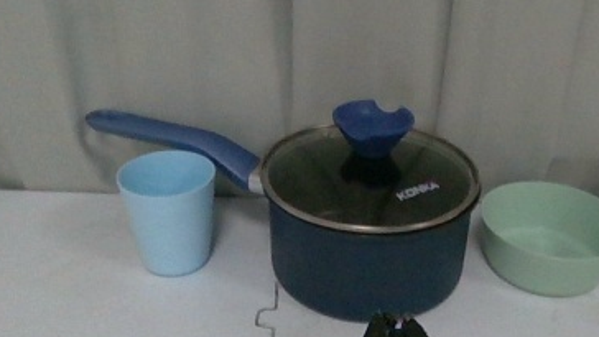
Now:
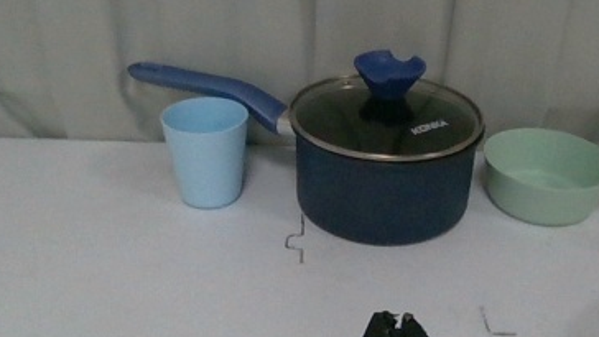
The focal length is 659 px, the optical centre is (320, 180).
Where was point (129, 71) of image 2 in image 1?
[87, 120]
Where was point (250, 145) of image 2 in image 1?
[222, 198]
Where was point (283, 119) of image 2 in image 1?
[255, 176]
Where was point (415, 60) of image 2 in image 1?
[402, 111]
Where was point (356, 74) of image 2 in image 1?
[335, 127]
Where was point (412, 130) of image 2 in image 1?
[398, 195]
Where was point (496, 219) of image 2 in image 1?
[495, 288]
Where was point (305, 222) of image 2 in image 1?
[279, 293]
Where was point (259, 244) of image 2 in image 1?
[225, 320]
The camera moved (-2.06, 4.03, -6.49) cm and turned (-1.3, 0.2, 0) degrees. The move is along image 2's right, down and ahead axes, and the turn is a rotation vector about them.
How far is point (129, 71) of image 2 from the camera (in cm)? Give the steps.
Match in image 1: (87, 120)
Lens distortion: small
Without the rotation = (87, 120) rotated by (1.3, -0.2, 0) degrees = (84, 105)
Disparity in x = 84 - 129 = -45 px
Pixels from centre = 84 - 320 = -236 px
Depth = (focal length * move right - pixels from centre * move ahead) / disparity = (659 * (-2.06) - (-236) * (-6.49)) / (-45) = (-1357.54 - 1531.64) / (-45) = -2889.18 / (-45) = 64.2 cm
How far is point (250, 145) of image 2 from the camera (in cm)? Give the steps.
Match in image 1: (222, 198)
Lens distortion: small
Without the rotation = (222, 198) rotated by (1.3, -0.2, 0) degrees = (220, 183)
Disparity in y = 183 - 145 = 38 px
Pixels from centre = 183 - 180 = 3 px
Depth = (focal length * move down - pixels from centre * move ahead) / disparity = (659 * 4.03 - 3 * (-6.49)) / 38 = (2655.77 - (-19.47)) / 38 = 2675.24 / 38 = 70.4 cm
